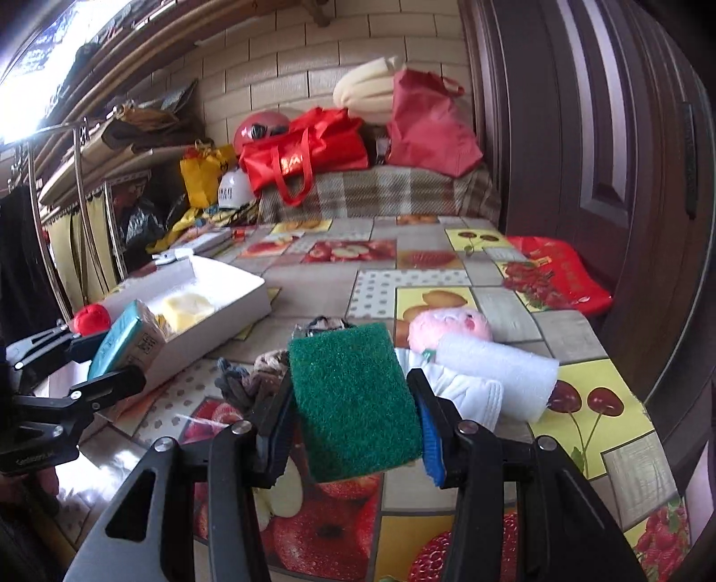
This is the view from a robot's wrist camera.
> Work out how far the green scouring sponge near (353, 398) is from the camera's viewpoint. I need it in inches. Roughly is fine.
around 4 in
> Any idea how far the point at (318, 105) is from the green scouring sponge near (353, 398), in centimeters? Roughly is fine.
around 118 cm
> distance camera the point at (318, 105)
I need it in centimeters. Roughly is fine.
around 91 cm
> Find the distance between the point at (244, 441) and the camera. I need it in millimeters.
around 70 mm
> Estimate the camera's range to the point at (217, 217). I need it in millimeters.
around 916 mm
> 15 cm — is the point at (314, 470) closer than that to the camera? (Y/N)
Y
